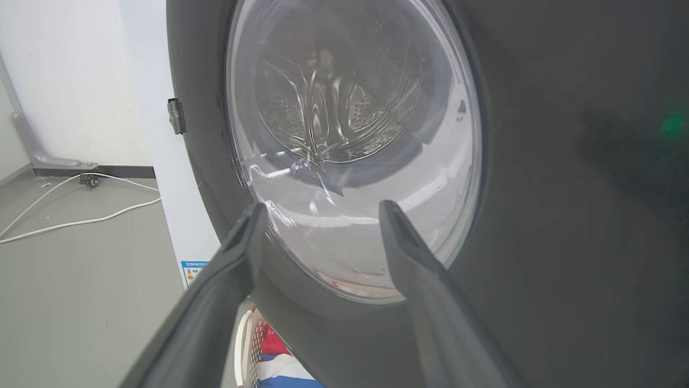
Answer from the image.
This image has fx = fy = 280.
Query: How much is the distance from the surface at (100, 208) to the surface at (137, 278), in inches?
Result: Looks like 15.4 inches.
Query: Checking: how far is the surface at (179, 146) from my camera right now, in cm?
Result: I'd say 42.2 centimeters.
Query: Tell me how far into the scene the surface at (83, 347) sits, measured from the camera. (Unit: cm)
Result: Somewhere near 51.9 centimeters.
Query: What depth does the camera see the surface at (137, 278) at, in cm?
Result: It's about 67.3 centimeters away.
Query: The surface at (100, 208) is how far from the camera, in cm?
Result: Close to 88.0 centimeters.
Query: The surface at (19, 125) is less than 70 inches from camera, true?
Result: Yes
